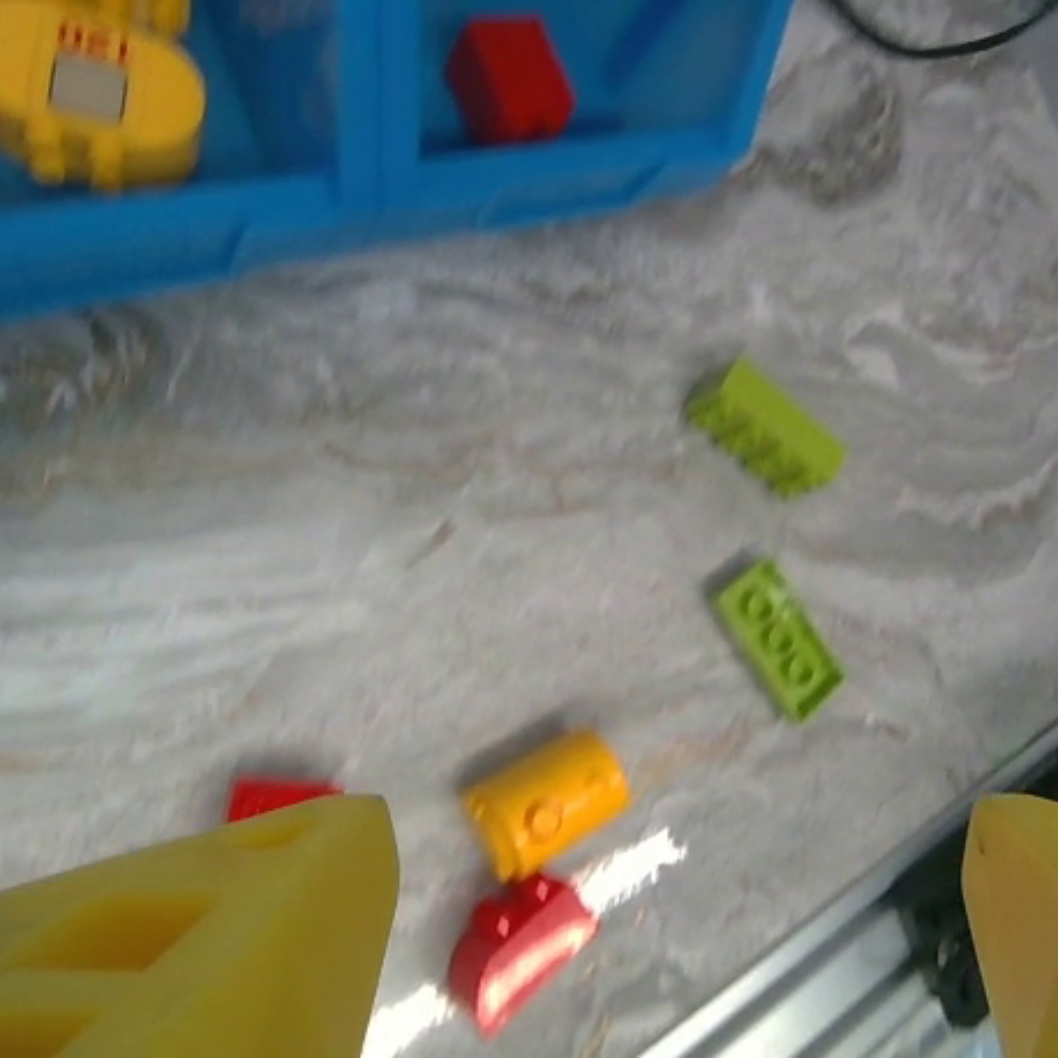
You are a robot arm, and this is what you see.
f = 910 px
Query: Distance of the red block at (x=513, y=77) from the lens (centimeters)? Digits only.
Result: 33.6
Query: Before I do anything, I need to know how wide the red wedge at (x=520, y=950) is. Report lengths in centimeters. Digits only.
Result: 3.2
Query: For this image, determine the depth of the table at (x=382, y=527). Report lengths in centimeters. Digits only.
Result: 31.6
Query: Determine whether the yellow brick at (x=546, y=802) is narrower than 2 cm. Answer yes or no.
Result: no
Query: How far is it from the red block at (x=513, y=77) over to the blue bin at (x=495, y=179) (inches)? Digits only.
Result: 2.4
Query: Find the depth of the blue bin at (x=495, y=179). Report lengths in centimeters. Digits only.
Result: 30.1
